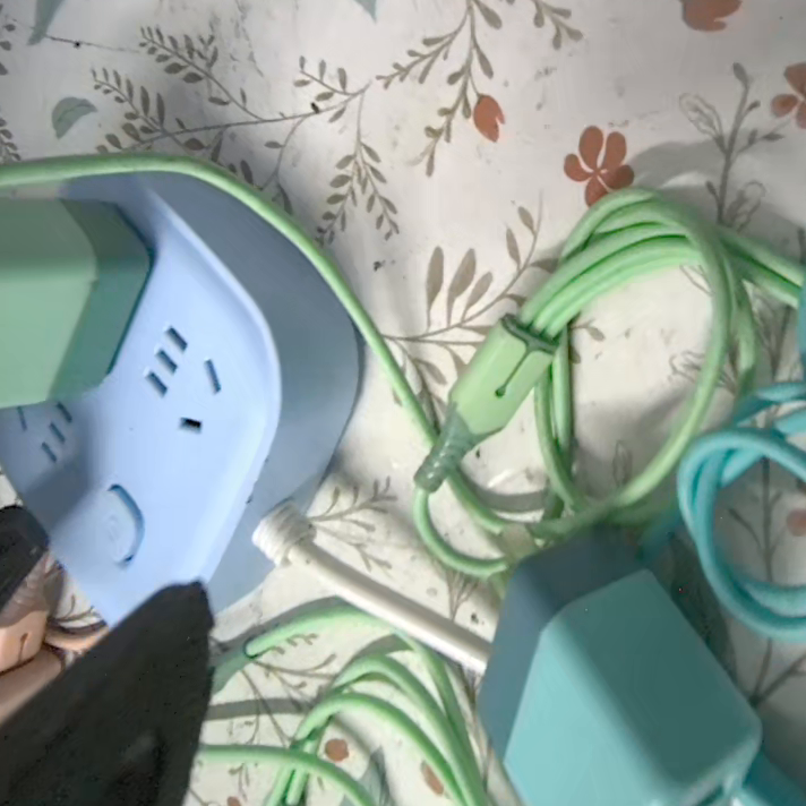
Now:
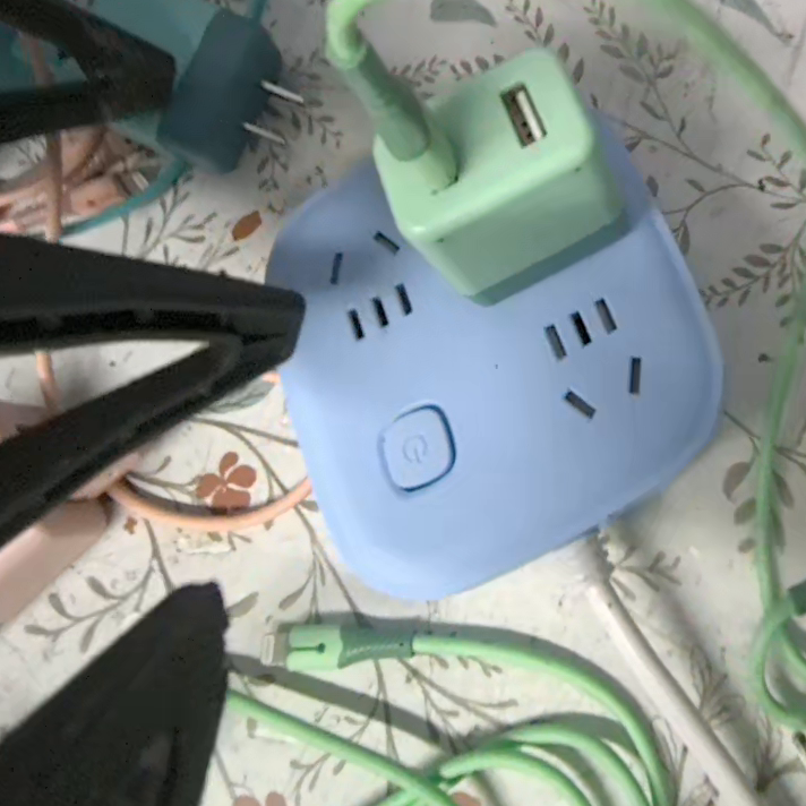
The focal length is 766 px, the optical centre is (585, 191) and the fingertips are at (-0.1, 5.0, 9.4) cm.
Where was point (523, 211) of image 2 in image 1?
out of view
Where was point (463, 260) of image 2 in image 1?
out of view
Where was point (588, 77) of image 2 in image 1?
[168, 106]
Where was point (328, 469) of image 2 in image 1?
[81, 573]
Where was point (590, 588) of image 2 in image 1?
[286, 557]
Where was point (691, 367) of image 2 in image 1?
[246, 341]
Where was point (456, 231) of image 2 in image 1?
out of view
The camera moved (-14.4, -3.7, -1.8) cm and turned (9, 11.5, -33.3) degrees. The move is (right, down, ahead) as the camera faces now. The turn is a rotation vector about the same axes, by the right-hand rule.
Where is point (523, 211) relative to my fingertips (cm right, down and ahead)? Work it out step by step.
Match in image 1: out of view, so can't triangulate
Depth by eye ≈ 14.2 cm
Right of the camera = (x − centre x) × depth ÷ focal length = (523 − 585) × 14.2 ÷ 766 = -1.1 cm
Down from the camera = (y − centre y) × depth ÷ focal length = (211 − 191) × 14.2 ÷ 766 = 0.4 cm
From the fingertips = (right, down, depth) − fingertips = (-1.1, 0.4, 14.2) − (-0.1, 5.0, 9.4) = (-1.0, -4.6, 4.8) cm
Between the fingers? no
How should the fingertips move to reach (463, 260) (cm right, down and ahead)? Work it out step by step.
Match in image 1: out of view, so can't triangulate
Depth by eye ≈ 14.8 cm
Right of the camera = (x − centre x) × depth ÷ focal length = (463 − 585) × 14.8 ÷ 766 = -2.4 cm
Down from the camera = (y − centre y) × depth ÷ focal length = (260 − 191) × 14.8 ÷ 766 = 1.3 cm
From the fingertips = (right, down, depth) − fingertips = (-2.4, 1.3, 14.8) − (-0.1, 5.0, 9.4) = (-2.3, -3.7, 5.4) cm
Between the fingers? no
